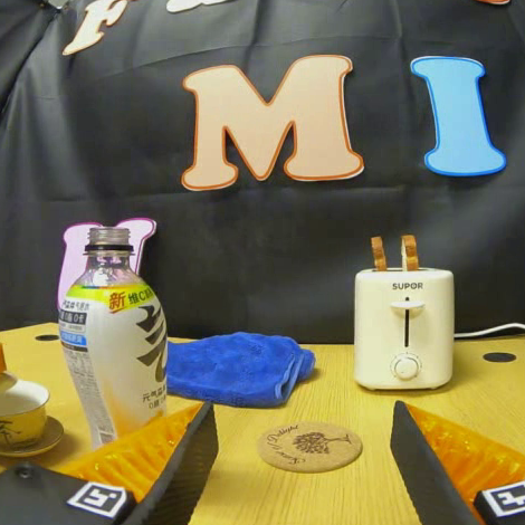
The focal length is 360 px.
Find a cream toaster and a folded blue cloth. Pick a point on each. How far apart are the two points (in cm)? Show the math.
Cream toaster: at (403, 326), depth ≈ 42.1 cm
Folded blue cloth: at (237, 368), depth ≈ 46.0 cm
Gap across the image ≈ 22.6 cm
Depth gap = 46.0 − 42.1 = 3.9 cm
Total distance = √(gap across the image² + depth gap²) = √(22.6² + 3.9²) = 22.9 cm
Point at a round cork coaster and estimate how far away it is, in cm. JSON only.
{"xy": [309, 446], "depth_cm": 29.3}
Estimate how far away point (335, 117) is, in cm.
67.7
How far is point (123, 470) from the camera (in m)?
0.080
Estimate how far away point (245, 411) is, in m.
0.379
